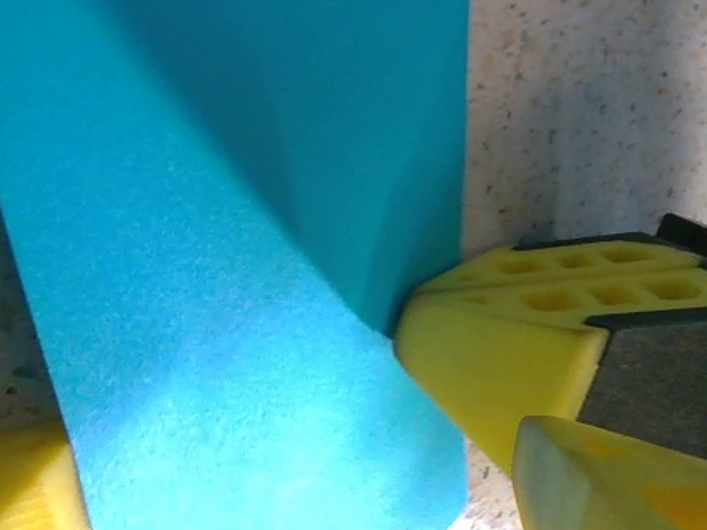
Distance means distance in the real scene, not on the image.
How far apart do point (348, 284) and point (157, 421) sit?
4.4 cm

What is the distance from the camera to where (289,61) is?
0.321 ft

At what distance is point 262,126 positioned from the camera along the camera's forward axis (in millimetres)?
98

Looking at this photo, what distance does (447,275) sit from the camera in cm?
13.9

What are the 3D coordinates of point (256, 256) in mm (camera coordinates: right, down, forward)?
(-17, -2, 104)

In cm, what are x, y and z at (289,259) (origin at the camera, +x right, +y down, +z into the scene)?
(-1.2, -0.1, 10.9)

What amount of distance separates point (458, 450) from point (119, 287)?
4.36 inches

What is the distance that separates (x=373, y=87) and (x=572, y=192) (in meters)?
0.090

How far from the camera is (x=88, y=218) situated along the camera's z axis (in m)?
0.082

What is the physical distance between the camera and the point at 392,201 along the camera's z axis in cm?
12.3

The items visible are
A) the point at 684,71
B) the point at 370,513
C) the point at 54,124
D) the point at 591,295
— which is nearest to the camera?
the point at 54,124

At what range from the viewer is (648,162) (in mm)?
205

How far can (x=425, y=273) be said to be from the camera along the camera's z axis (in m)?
0.138

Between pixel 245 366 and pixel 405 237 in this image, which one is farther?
pixel 405 237

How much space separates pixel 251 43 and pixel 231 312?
1.74 inches

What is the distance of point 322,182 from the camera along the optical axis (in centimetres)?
11.0

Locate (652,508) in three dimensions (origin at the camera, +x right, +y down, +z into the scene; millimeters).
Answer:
(33, 27, 72)

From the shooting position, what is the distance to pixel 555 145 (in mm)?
167

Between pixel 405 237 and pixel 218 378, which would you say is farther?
pixel 405 237

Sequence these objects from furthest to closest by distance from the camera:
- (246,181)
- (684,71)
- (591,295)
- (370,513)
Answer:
(684,71) → (370,513) → (591,295) → (246,181)

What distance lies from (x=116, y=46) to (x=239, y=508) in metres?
0.086

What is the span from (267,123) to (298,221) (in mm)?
19
